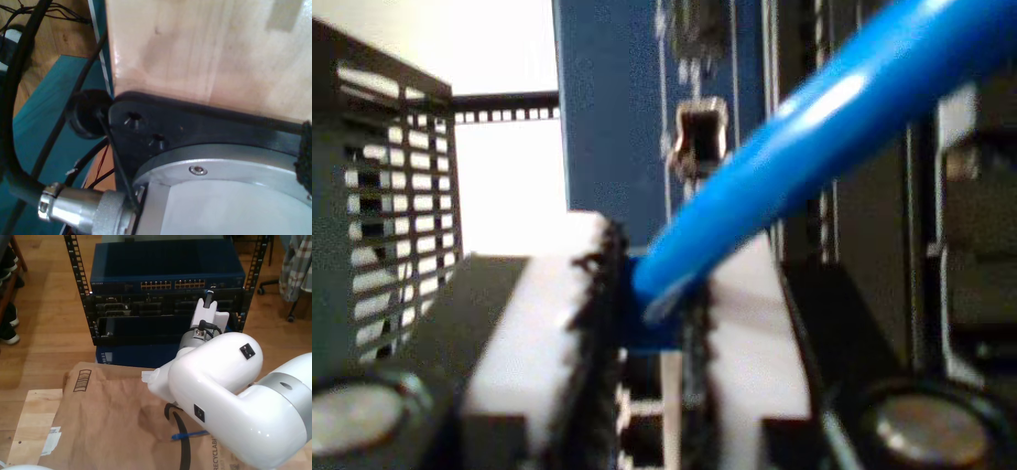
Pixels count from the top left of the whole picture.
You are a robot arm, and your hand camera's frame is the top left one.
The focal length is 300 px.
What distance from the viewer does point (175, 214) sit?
0.145 metres

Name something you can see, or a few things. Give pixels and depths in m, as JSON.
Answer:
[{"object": "metal connector", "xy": [73, 209], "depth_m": 0.150}, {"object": "black base plate", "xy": [161, 128], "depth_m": 0.137}]

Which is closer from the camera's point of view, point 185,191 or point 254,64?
point 254,64

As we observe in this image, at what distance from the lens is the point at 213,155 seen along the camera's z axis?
13.1cm

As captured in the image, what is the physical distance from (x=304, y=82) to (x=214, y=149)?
4.5 cm

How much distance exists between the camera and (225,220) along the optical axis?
5.42 inches

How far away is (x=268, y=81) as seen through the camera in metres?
0.112

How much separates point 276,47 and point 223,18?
0.021m

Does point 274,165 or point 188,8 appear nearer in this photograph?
point 188,8

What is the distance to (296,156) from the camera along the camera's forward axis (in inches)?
5.02

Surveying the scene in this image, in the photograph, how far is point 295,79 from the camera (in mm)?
109

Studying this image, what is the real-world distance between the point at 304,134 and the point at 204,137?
0.135 feet

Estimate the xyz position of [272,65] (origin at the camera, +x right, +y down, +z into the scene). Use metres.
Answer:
(0.041, -0.018, 0.107)

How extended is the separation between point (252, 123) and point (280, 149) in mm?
17

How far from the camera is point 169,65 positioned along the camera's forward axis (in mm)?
117

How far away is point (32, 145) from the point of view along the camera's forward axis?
0.870 meters

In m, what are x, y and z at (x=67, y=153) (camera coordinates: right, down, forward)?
(-0.258, 0.106, 0.876)

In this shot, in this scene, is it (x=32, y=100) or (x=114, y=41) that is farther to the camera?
(x=32, y=100)
